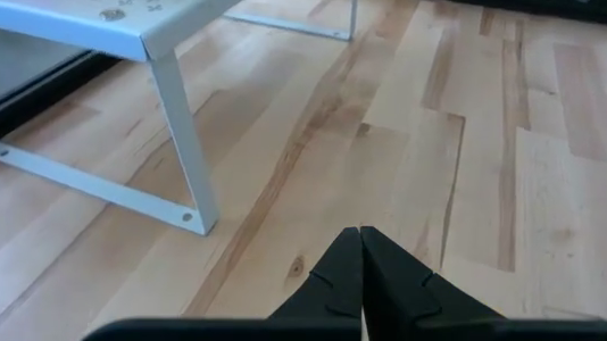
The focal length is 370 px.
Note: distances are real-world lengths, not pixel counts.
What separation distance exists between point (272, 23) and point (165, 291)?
365mm

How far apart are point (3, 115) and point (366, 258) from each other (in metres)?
0.36

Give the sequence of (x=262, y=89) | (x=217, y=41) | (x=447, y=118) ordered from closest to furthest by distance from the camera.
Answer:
(x=447, y=118) → (x=262, y=89) → (x=217, y=41)

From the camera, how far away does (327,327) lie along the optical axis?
0.04 meters

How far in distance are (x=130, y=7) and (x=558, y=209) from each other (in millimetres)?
289

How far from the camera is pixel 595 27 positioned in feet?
1.50

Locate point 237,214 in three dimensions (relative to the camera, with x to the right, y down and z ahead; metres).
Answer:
(-0.045, 0.030, 0.256)

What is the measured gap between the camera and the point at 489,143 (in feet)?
0.99

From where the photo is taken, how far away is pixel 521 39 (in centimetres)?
43.9

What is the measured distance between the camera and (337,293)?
0.07 meters

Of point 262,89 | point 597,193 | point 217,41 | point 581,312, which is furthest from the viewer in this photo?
point 217,41

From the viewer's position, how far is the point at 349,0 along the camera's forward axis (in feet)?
1.72

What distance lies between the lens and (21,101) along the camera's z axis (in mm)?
329

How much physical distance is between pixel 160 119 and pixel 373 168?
192mm

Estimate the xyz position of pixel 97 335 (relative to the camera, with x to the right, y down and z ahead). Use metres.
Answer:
(-0.020, 0.016, 0.036)

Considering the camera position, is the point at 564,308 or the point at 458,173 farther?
the point at 458,173

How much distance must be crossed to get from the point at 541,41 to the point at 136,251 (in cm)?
49.0

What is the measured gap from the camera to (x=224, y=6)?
18.7 cm

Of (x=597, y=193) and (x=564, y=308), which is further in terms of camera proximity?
(x=597, y=193)

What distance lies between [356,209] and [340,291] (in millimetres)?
193

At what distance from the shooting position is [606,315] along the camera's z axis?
0.20 metres

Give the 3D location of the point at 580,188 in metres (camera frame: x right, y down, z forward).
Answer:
(0.210, 0.013, 0.264)

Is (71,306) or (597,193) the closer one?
(71,306)
